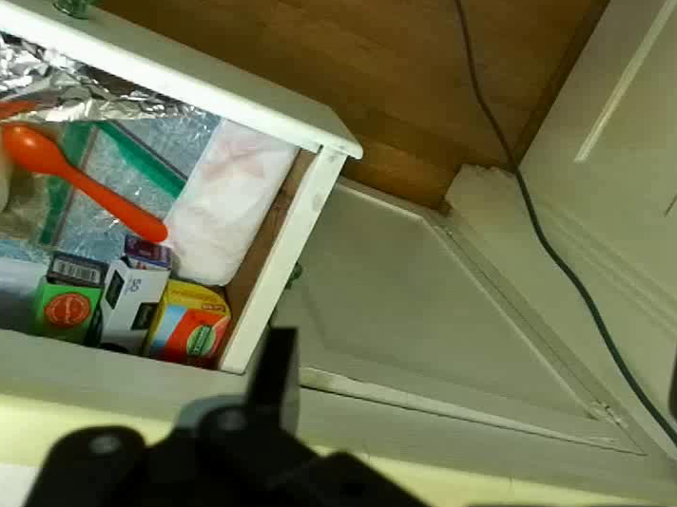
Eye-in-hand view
what is distance of the open white cabinet drawer near (157, 68) to the camera
I need it in centimeters.
Answer:
49.3
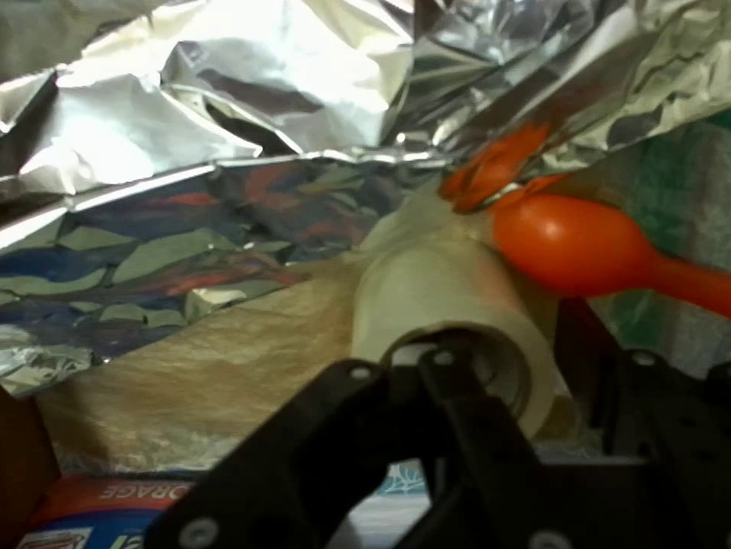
what is distance of the storage-bag box near (113, 506) to the camera
I need it in centimeters.
Answer:
20.9
